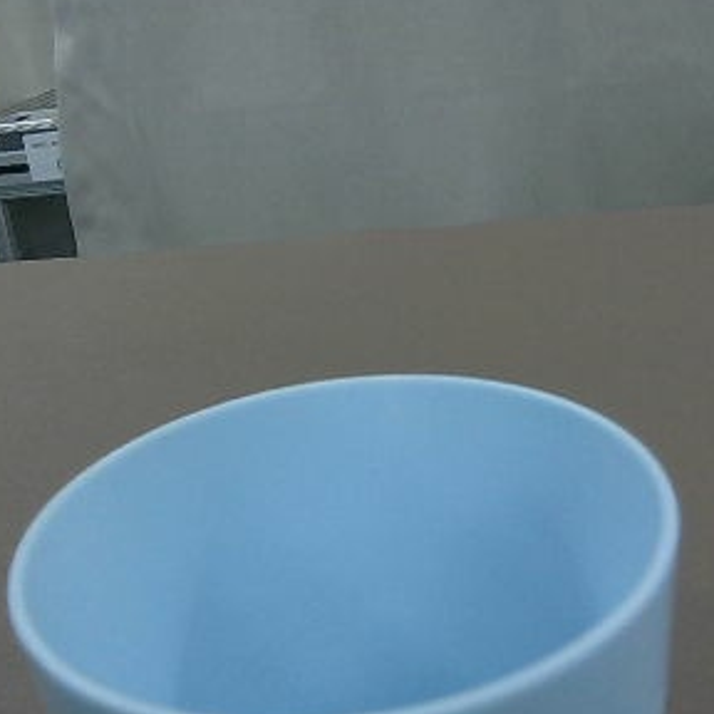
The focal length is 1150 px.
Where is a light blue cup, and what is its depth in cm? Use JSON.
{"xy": [211, 665], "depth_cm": 19.4}
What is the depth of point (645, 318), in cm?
39.7
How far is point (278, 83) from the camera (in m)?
1.10
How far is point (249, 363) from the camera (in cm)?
40.5
